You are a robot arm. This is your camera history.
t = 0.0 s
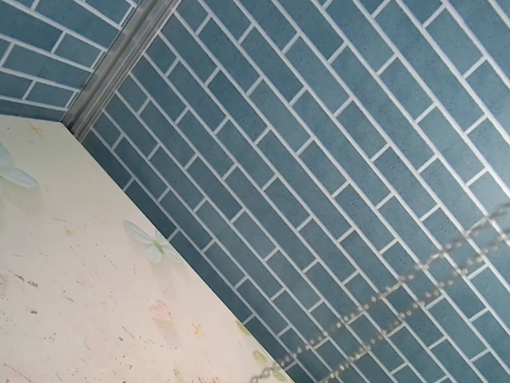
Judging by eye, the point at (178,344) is 40.5cm from the camera.
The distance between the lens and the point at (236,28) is 58.5cm.
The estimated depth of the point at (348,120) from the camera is 57.2cm.
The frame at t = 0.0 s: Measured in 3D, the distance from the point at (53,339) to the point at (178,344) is 15.8cm.
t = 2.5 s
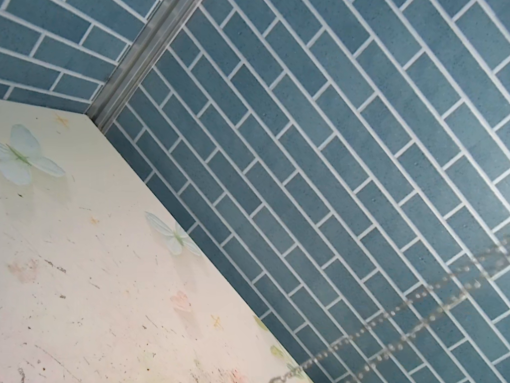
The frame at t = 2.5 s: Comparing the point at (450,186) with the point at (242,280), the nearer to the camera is the point at (450,186).
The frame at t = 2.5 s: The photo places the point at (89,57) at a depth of 54.3cm.
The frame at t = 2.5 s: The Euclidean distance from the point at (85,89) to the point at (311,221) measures 43.2cm.
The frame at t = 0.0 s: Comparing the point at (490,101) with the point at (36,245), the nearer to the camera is the point at (36,245).
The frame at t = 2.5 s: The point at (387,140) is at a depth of 56.6cm.
